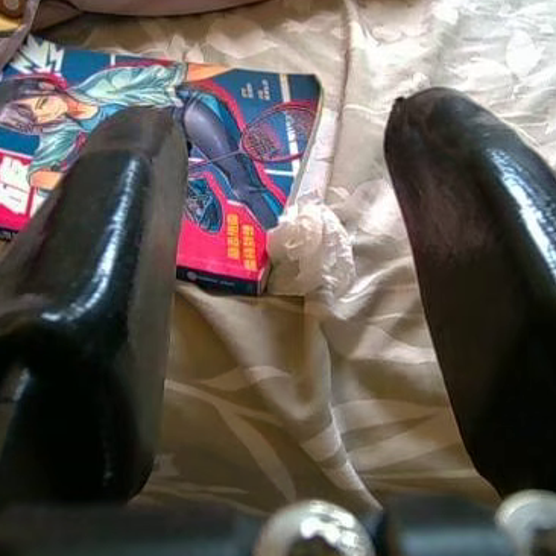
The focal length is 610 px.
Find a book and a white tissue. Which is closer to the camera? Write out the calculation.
Book: pixel (246, 122), depth ≈ 32.4 cm
White tissue: pixel (310, 249), depth ≈ 27.0 cm
Depths: 27.0 < 32.4
Closer: white tissue
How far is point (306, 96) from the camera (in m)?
0.33
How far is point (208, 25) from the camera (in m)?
0.39
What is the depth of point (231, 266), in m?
0.27
